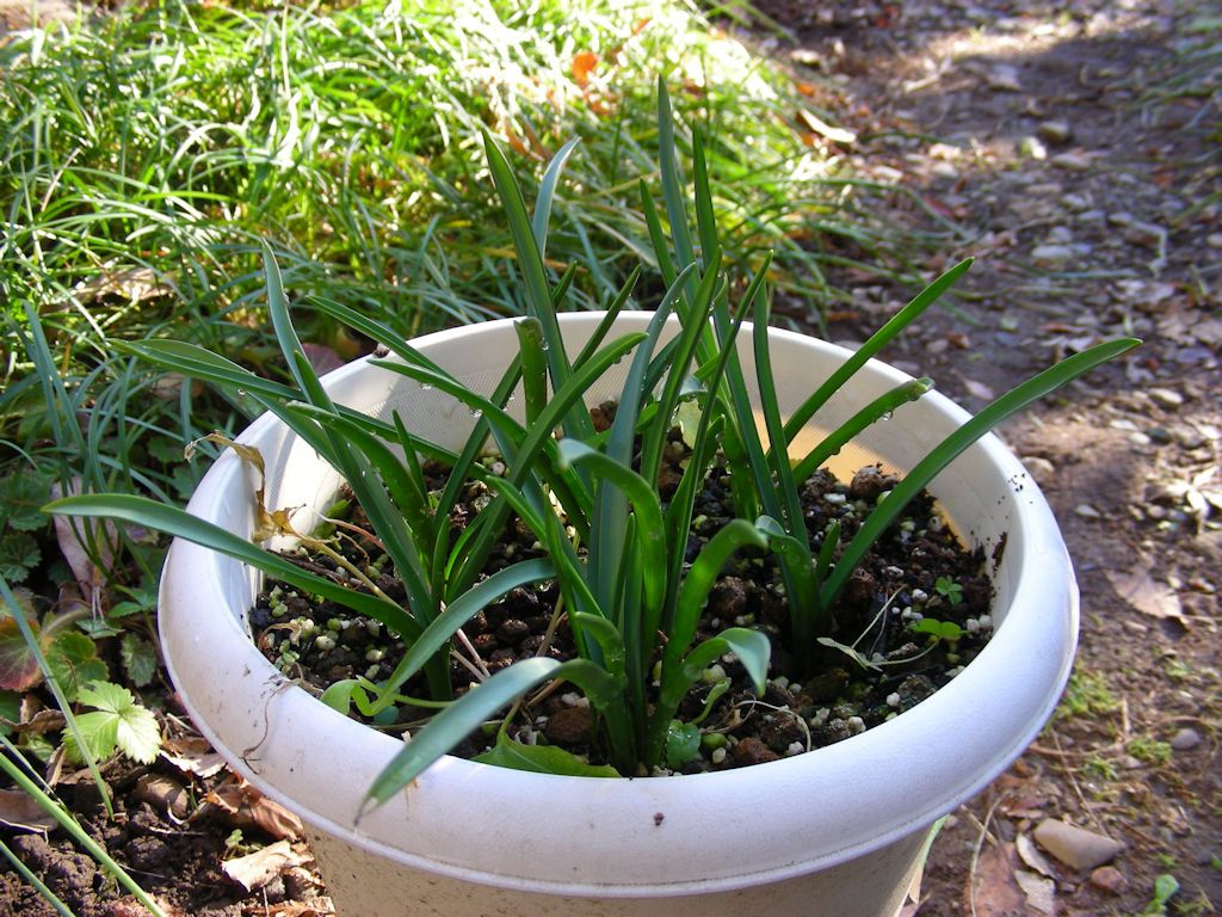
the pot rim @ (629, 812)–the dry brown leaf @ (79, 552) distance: 375 millimetres
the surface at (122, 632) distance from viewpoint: 751 millimetres
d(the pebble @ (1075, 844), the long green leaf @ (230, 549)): 414 millimetres
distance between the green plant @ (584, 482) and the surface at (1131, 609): 393 millimetres
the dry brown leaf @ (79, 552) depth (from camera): 752 millimetres
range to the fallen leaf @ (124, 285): 842 millimetres
